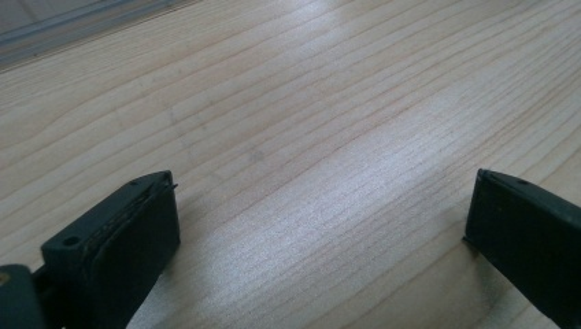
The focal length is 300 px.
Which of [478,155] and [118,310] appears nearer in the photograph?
[118,310]

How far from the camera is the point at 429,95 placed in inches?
4.79

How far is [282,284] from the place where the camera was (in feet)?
0.297

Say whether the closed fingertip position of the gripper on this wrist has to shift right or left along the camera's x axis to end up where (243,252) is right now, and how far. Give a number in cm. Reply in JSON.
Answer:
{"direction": "left", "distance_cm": 2.5}

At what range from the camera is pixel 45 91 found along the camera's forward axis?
12.8cm

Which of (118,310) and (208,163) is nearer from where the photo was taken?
(118,310)

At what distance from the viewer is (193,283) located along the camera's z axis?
9.2cm

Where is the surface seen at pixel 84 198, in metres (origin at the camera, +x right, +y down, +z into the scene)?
(-0.073, 0.012, 0.105)

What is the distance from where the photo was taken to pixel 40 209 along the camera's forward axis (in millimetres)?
104

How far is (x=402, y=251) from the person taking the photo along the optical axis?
0.309 feet

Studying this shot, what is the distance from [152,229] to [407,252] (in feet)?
0.247

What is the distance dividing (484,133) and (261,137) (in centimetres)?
8.6

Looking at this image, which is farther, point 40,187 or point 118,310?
point 40,187

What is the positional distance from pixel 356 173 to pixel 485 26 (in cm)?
10.2

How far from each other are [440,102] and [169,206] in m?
0.108

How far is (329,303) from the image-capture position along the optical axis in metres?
0.088

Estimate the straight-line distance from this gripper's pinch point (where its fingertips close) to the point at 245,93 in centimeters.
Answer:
4.8

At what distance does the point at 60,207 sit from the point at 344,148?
0.339ft

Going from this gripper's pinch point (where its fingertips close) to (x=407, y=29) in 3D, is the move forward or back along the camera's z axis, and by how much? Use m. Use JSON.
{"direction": "forward", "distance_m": 0.026}

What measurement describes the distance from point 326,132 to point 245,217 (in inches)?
1.75

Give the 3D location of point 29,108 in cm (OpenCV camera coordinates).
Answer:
(-10.9, -2.3, 12.3)

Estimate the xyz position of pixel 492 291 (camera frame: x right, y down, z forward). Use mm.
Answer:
(60, 38, 88)

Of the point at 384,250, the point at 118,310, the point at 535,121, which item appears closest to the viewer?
the point at 118,310

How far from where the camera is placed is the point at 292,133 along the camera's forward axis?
0.377ft

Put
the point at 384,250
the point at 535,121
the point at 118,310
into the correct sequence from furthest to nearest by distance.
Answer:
the point at 535,121, the point at 384,250, the point at 118,310

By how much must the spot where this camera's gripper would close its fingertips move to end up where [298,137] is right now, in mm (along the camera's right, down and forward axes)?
(-7, -18, 1)

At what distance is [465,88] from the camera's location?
0.123 metres
